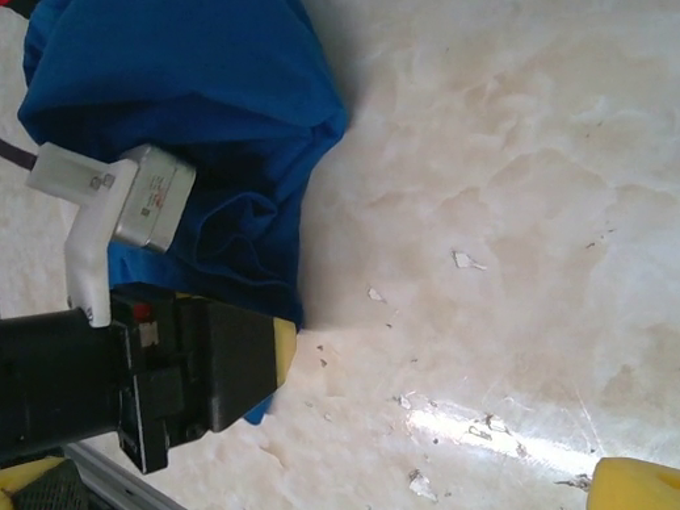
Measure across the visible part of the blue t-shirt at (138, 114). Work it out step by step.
Physical size: about 13.1 cm
Opposite edges: (28, 90), (323, 155)
Size in the image = sqrt((323 - 28)^2 + (155 - 90)^2) = 302 px
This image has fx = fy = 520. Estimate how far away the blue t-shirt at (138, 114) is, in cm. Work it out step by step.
Distance = focal length * physical size / size in the image = 520 * 13.1 / 302 = 22.6 cm
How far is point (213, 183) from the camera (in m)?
0.260
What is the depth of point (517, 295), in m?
0.208
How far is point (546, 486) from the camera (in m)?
0.213
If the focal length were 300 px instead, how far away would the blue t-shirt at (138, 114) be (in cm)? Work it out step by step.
Distance = focal length * physical size / size in the image = 300 * 13.1 / 302 = 13.0 cm
